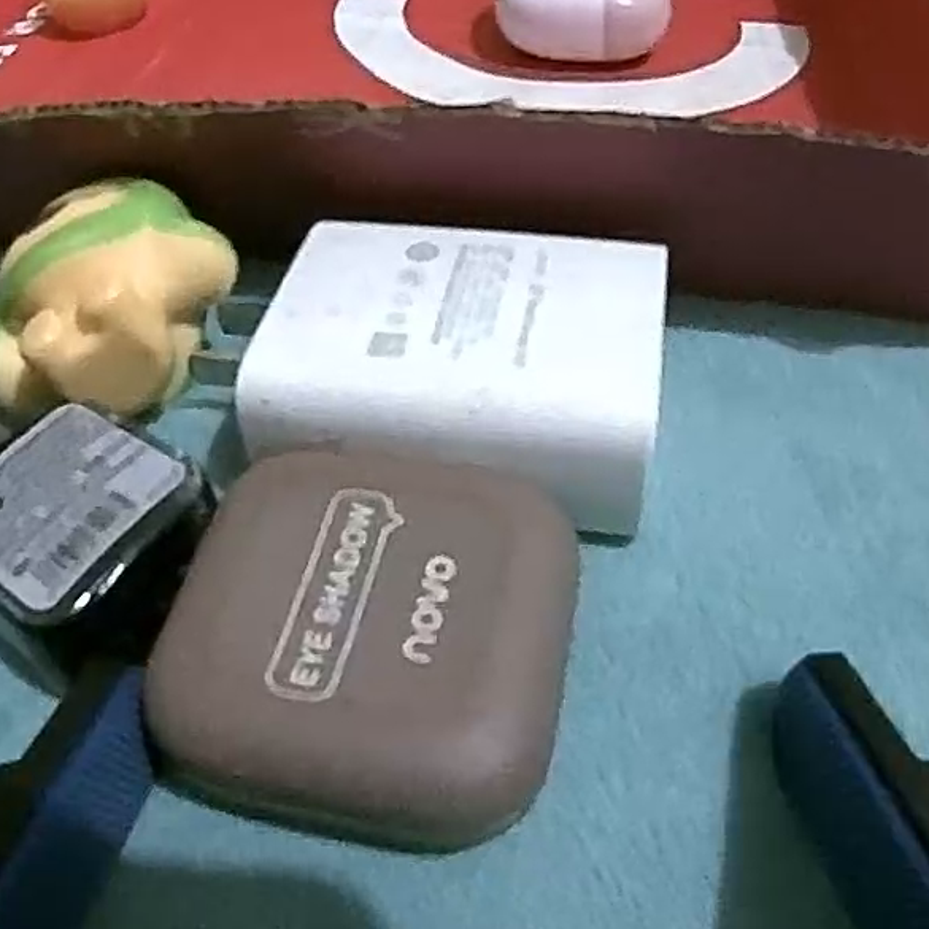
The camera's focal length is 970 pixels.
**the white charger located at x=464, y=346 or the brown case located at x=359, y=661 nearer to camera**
It's the brown case.

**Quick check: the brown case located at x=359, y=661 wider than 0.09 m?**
no

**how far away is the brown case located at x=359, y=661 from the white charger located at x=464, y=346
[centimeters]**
Close to 4.7 cm.

